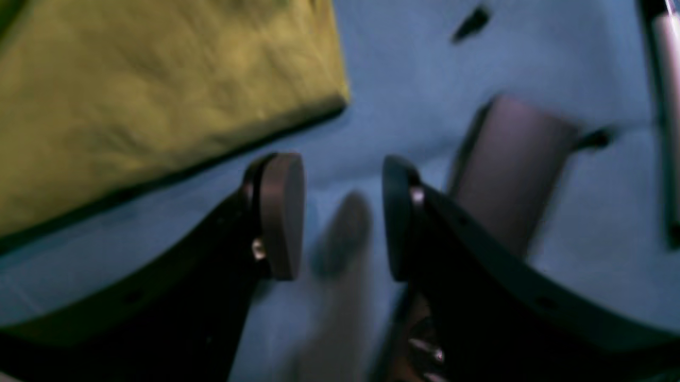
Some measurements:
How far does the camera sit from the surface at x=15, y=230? 13.2 centimeters
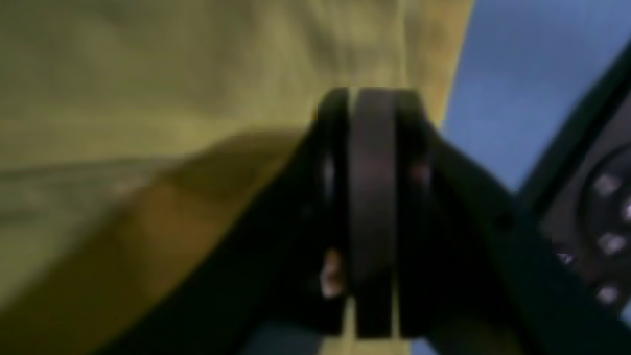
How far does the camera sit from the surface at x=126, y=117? 12.9 centimeters
